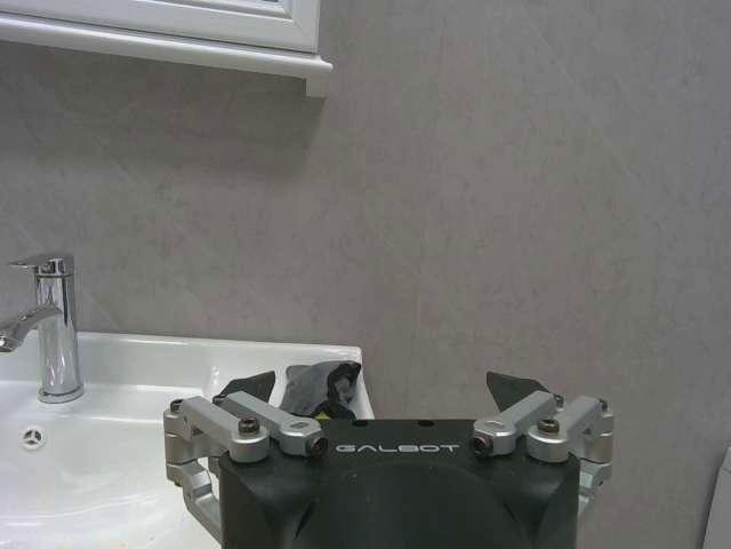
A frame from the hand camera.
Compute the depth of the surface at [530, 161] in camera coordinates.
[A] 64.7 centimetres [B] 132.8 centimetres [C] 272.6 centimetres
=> [A]
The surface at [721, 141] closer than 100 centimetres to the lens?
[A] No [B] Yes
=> [B]
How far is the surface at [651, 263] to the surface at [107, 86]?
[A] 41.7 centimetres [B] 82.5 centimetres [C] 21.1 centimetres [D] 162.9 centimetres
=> [B]
